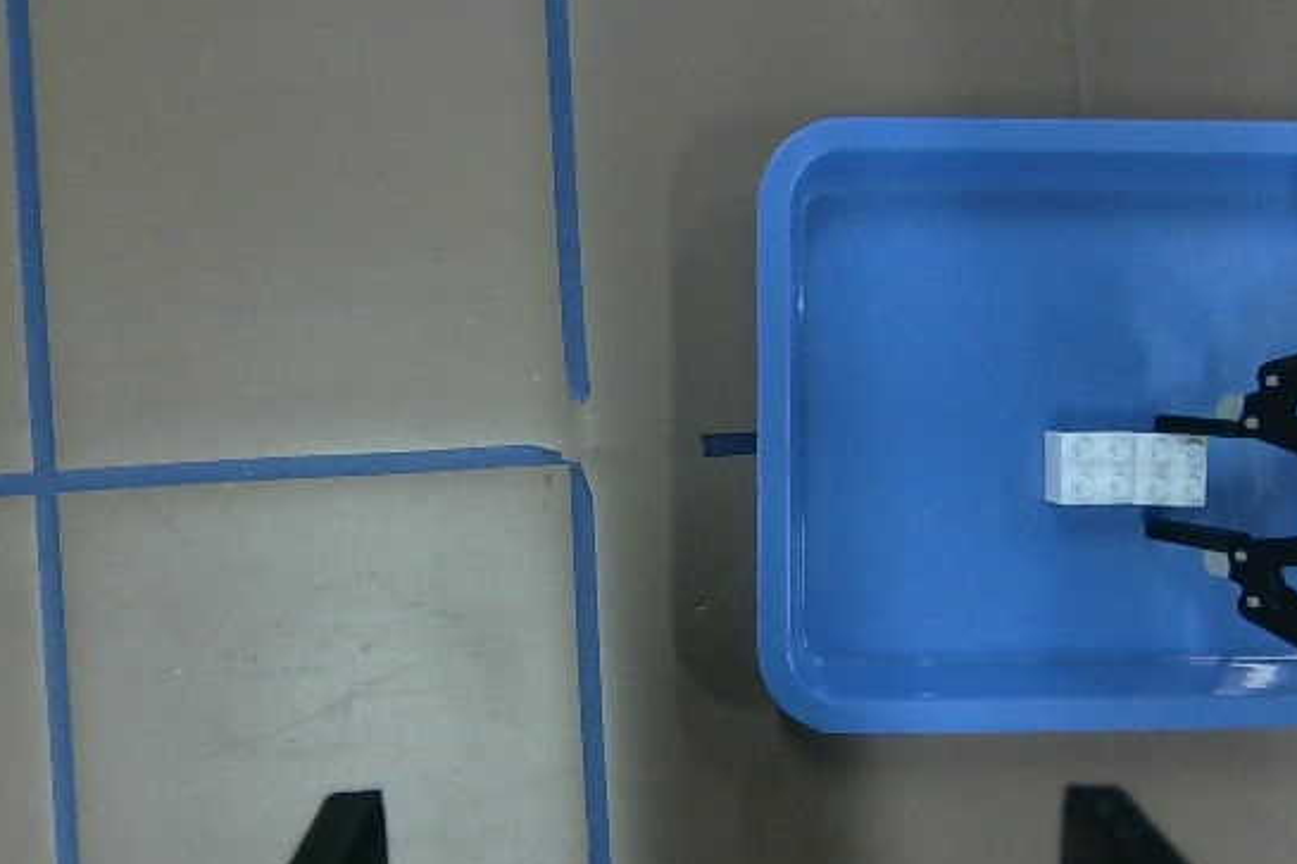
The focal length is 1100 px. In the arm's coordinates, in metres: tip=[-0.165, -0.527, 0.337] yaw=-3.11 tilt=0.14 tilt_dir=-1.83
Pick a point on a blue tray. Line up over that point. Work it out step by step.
Blue tray: pixel (979, 286)
Spot straight below the gripper: (647, 548)
Gap right in the image ≈ 0.155 m
Gap up in the image ≈ 0.117 m
Image right, in the arm's axes = (cos(yaw), sin(yaw)) = (cos(-3.11), sin(-3.11)) = (-1.000, -0.032)
Image up, in the arm's axes = (-sin(yaw), cos(yaw)) = (0.032, -1.000)
Move = gap right × image right + gap up × image up = 0.155 × (-1.000, -0.032) + 0.117 × (0.032, -1.000) = (-0.151, -0.122) m
Target = tip + move = (-0.165, -0.527) + (-0.151, -0.122) = (-0.316, -0.649) m
Distance to move = √((-0.151)² + (-0.122)²) = 0.194 m
Lined up to begin with (within 0.02 m)? 0.194 ≥ 0.02, so no
